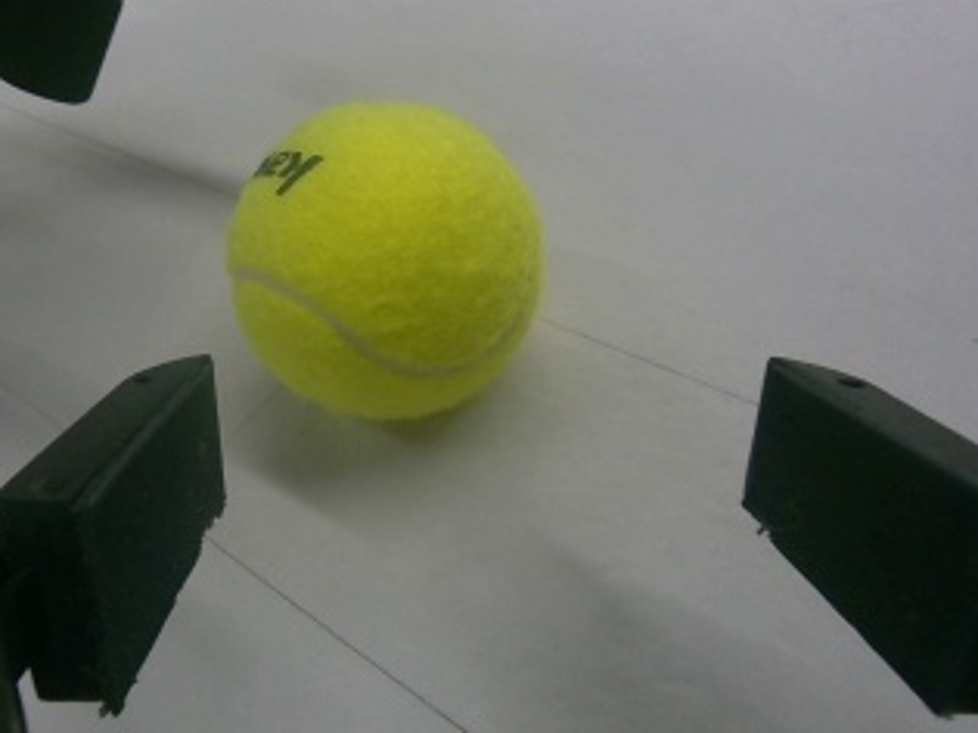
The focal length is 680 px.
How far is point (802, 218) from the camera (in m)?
0.193
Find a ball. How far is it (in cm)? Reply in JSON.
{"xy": [386, 259], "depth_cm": 11.5}
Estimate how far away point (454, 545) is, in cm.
13.9
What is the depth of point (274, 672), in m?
0.126
